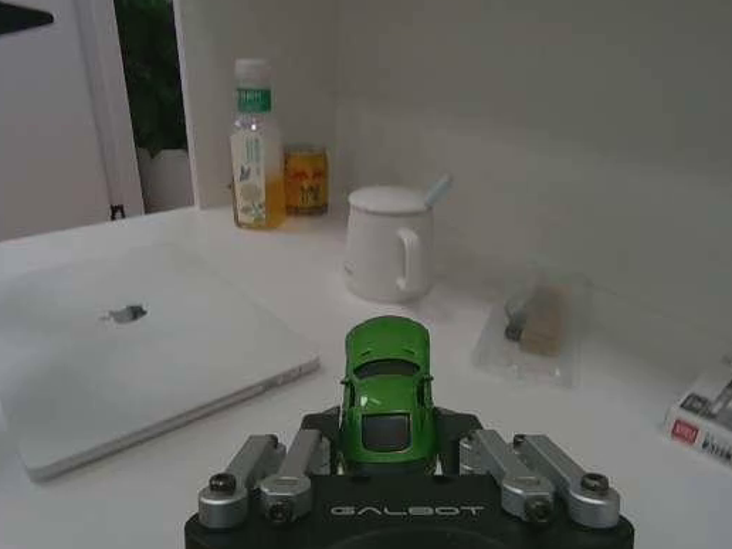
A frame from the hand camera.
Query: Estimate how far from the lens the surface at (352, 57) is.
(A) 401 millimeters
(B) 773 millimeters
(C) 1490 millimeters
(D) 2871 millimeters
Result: (B) 773 millimeters
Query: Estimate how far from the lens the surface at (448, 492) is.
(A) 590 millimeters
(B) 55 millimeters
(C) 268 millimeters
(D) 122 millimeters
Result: (D) 122 millimeters
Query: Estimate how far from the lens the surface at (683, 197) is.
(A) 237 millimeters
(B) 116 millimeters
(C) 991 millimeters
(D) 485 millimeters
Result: (D) 485 millimeters
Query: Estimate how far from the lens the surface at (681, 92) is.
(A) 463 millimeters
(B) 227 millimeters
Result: (A) 463 millimeters
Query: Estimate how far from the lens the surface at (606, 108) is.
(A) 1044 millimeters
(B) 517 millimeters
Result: (B) 517 millimeters
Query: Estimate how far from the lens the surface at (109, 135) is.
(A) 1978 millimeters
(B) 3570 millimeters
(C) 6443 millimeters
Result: (A) 1978 millimeters
